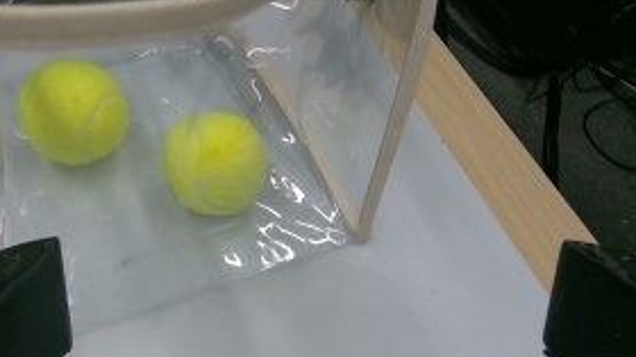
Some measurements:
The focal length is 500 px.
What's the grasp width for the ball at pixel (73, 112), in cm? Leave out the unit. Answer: 6.6
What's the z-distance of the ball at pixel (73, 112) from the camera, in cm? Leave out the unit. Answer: 30.0
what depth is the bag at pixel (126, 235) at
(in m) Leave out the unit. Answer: 0.321
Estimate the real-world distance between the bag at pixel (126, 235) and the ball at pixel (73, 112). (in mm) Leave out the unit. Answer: 82
